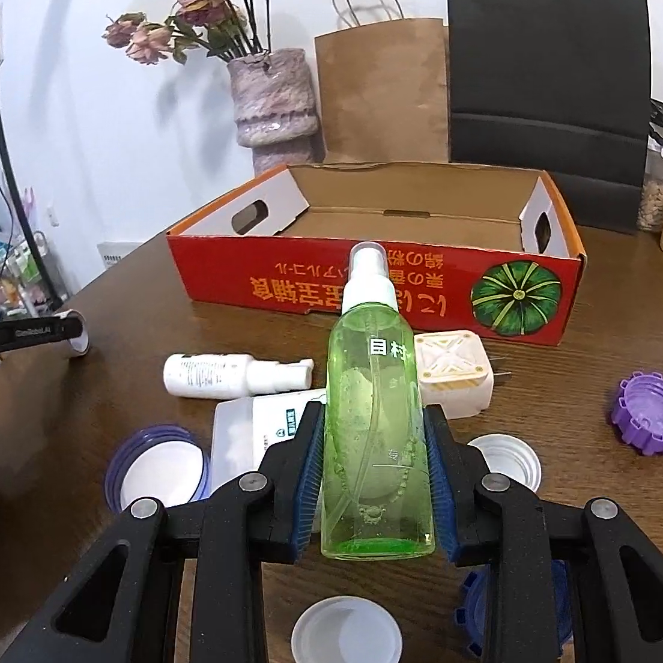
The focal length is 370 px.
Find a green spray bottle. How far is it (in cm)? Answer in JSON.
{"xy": [378, 508], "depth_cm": 8.3}
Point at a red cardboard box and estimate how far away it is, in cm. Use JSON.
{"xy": [521, 278], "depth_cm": 21.1}
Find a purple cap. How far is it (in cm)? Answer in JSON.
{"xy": [651, 413], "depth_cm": 15.9}
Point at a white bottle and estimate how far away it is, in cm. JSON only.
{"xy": [187, 375], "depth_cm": 20.5}
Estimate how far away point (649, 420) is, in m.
0.155
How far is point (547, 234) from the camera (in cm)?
28.3
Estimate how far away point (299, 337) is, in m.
0.267
